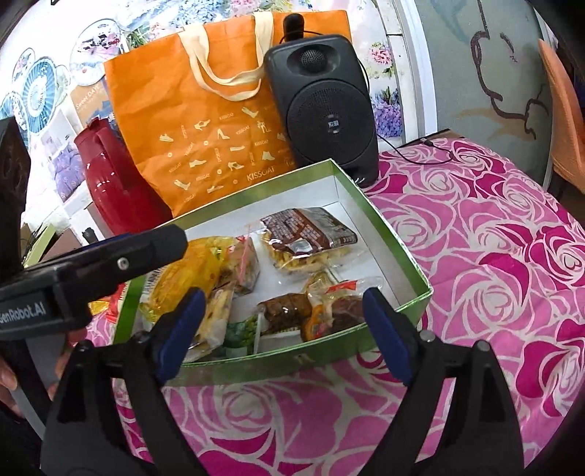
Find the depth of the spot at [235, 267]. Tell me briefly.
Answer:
Somewhere near 215 mm.
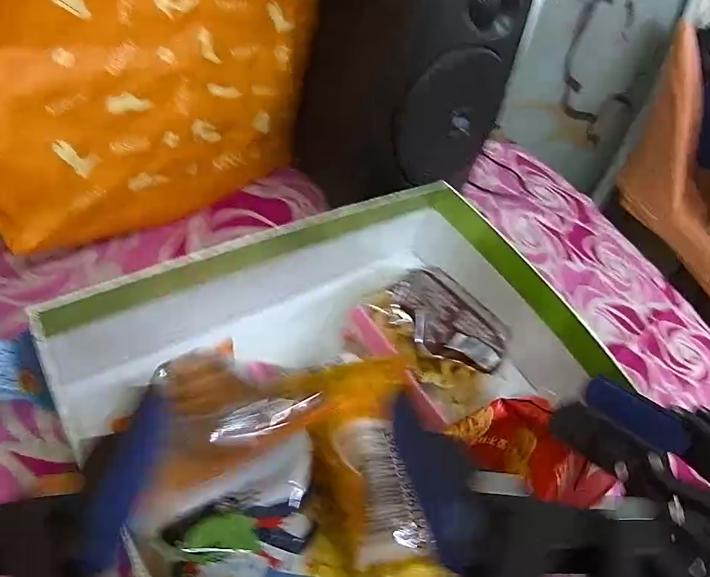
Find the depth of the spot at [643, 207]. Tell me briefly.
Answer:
Somewhere near 925 mm.
